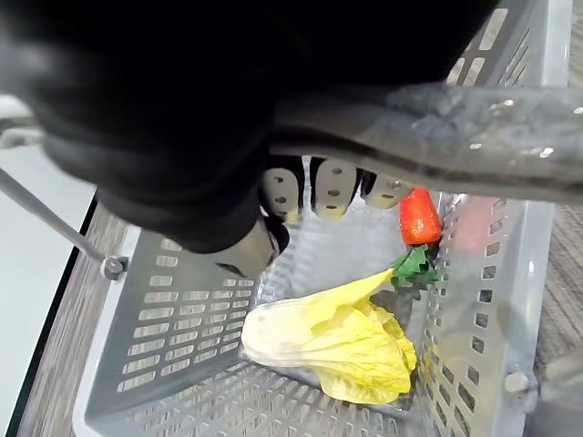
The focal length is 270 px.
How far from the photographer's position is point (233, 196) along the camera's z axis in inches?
2.65

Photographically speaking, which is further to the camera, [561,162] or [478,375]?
[478,375]

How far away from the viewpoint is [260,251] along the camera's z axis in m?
0.101

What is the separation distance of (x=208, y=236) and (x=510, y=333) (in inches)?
5.49

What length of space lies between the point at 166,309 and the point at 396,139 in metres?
0.257

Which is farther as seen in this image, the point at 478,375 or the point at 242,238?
the point at 478,375

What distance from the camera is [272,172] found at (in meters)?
0.087

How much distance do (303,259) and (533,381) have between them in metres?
0.273

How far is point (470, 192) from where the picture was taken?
58 millimetres

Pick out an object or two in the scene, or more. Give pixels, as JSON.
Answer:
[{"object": "yellow cabbage", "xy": [338, 342]}, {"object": "carrot", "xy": [420, 217]}]

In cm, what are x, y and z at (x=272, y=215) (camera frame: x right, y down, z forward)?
(-0.5, -0.6, 11.2)

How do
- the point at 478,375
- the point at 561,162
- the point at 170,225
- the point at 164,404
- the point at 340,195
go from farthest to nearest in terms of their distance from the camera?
1. the point at 164,404
2. the point at 478,375
3. the point at 340,195
4. the point at 170,225
5. the point at 561,162

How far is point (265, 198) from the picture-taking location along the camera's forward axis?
101 mm

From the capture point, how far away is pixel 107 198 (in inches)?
2.43

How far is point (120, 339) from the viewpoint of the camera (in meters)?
0.219

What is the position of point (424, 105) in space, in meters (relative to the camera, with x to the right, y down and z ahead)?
(0.027, -0.024, 0.053)

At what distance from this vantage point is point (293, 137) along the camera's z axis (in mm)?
63
